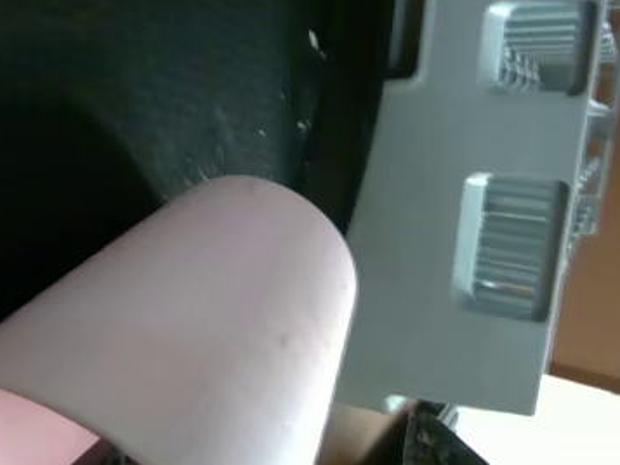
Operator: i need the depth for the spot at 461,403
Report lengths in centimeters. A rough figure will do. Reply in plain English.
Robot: Roughly 27 centimeters from the viewpoint.
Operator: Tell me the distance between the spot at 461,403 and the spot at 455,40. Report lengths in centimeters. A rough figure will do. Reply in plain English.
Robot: Roughly 16 centimeters in a straight line.
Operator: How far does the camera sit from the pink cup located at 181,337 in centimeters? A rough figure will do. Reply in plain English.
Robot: It's about 9 centimeters away.
